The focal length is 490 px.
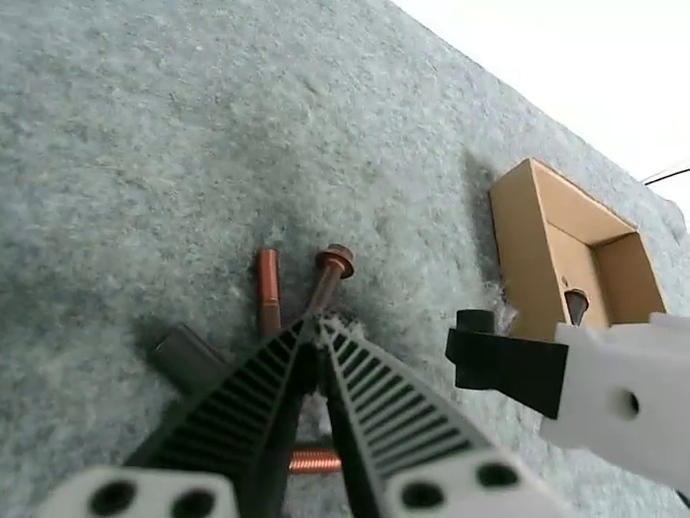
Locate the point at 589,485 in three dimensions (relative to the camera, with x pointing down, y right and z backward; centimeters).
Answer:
(14.0, 15.2, -30.3)

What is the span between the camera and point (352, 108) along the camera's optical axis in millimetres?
330

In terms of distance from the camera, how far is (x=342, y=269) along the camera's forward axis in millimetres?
243

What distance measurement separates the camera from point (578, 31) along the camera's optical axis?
49.0 centimetres

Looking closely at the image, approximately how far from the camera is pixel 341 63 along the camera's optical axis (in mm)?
348

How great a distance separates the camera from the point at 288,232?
245 mm

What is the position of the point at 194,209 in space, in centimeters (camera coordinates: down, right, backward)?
(-2.2, -6.8, -21.9)

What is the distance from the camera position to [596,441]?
0.477 ft

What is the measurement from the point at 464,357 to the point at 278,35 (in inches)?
9.56

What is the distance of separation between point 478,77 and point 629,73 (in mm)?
186

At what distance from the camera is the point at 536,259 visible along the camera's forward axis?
322 mm

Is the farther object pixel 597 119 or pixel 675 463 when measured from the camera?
pixel 597 119

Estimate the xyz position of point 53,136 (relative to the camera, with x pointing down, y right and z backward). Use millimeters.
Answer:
(-49, -117, -197)

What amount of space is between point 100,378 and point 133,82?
14.2 cm

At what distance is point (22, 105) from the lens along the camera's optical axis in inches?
7.68

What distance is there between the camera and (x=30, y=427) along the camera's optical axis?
0.150 meters

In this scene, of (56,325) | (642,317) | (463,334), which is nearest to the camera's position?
(56,325)

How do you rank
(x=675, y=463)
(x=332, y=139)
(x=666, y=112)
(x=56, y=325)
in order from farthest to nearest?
(x=666, y=112) > (x=332, y=139) > (x=56, y=325) > (x=675, y=463)

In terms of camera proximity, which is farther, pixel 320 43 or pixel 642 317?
pixel 642 317

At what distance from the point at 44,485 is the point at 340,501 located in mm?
110

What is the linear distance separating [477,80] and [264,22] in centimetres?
24.8

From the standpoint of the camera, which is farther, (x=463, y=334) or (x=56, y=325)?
(x=463, y=334)

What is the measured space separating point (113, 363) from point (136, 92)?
131 millimetres
